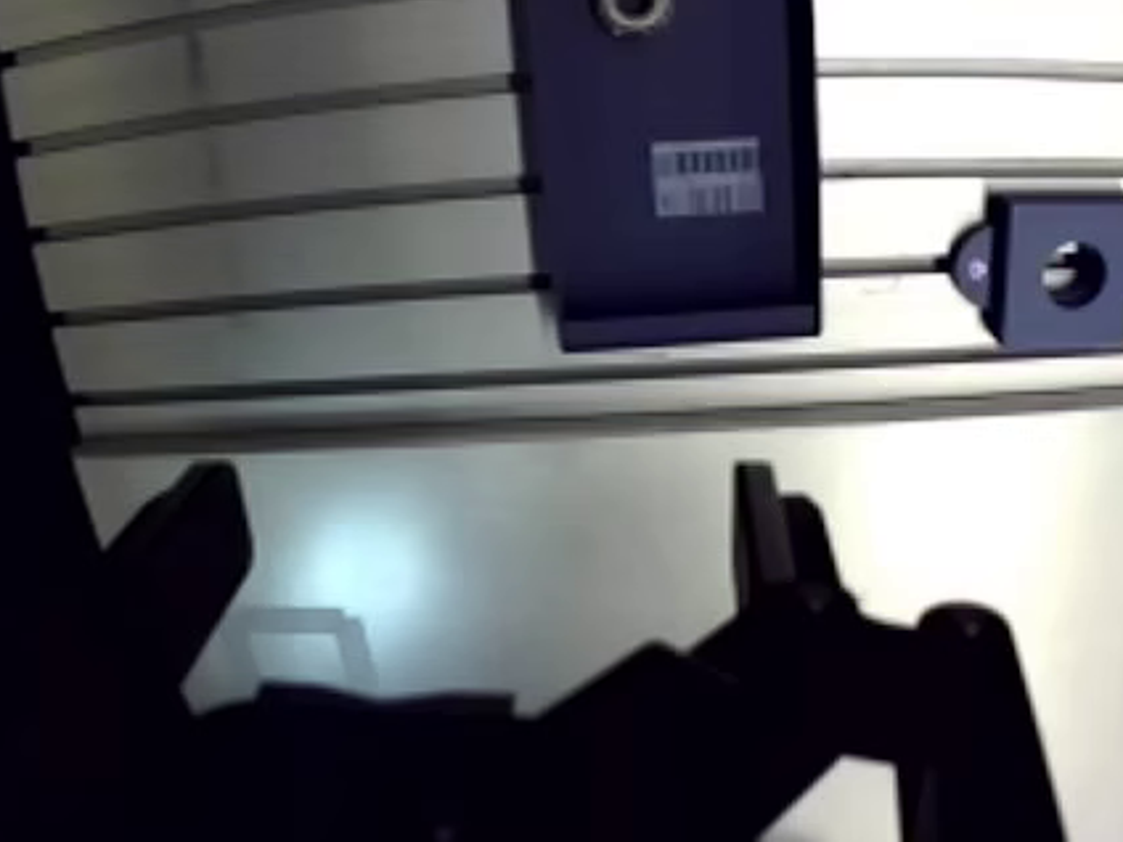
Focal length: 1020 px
Compute the real length of the white barcode label at (703, 170). I need it in centimeters. Answer: 5.1 cm
Can the hand, opened 8.2 cm, get around the white barcode label at (703, 170)? Reply YES or NO. Answer: YES
What distance separates the white barcode label at (703, 170) from the camera, in centimeters? Answer: 47.2 cm
